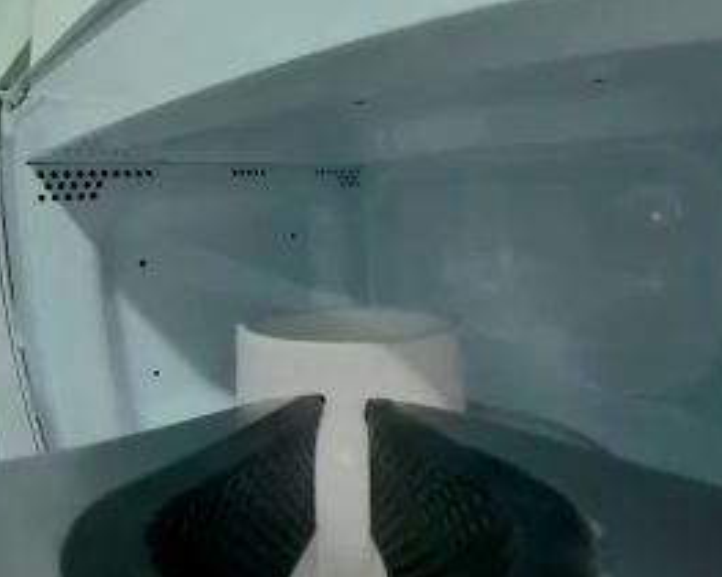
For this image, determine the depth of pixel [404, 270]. The depth is 13.8in.
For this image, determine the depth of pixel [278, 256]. The depth is 11.8in.
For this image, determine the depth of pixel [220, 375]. The depth is 10.6in.
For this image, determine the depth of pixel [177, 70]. The depth is 2.8in.
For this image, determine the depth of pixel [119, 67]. The depth is 3.3in.
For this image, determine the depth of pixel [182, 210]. The depth is 8.8in.
